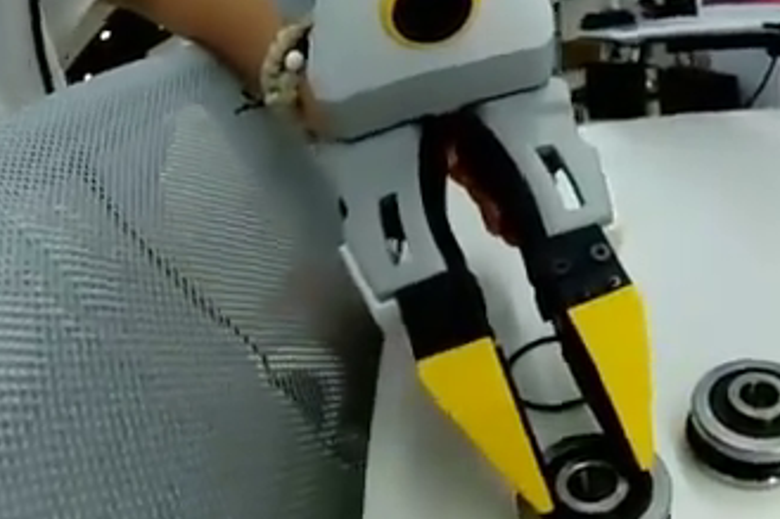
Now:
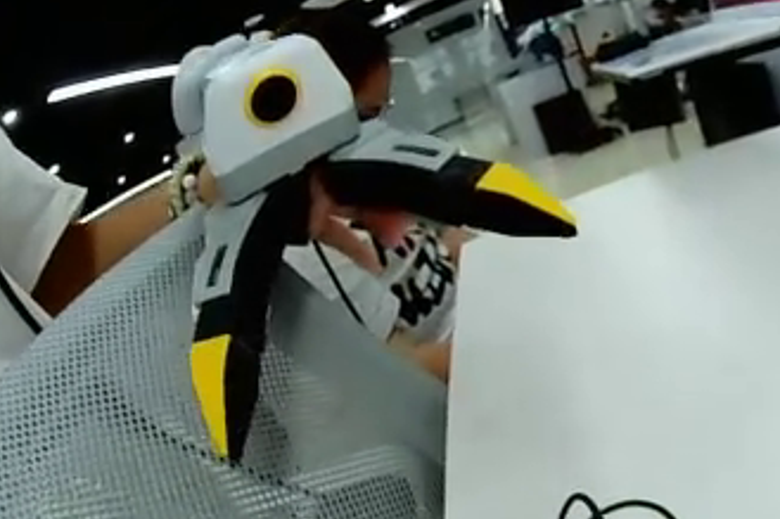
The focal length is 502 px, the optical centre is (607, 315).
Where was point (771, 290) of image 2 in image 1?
[711, 209]
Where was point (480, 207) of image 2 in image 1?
moved
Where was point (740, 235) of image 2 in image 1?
[689, 173]
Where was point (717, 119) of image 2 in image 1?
hidden
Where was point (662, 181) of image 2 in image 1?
[625, 130]
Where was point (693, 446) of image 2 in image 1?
hidden
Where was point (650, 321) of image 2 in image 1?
hidden
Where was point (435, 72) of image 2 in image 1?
hidden
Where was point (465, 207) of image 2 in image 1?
moved
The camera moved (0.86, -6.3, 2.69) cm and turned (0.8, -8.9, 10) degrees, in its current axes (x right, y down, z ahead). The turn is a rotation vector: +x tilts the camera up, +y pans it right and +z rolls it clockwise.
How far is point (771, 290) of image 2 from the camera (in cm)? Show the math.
Match in image 1: (711, 209)
Lens distortion: small
Without the rotation = (711, 209) rotated by (-0.8, 8.9, -10) degrees = (774, 188)
Parallax in y = 188 - 290 = -102 px
Pixels from centre = 188 - 315 = -127 px
Depth = (focal length * move down - pixels from centre * move ahead) / parallax = (502 * (-6.3) - (-127) * 2.69) / (-102) = (-3162.6 - (-341.63)) / (-102) = -2820.97 / (-102) = 27.7 cm
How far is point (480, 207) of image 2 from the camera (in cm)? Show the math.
Match in image 1: it moved, so can't triangulate
Estimated depth ≈ 20.4 cm
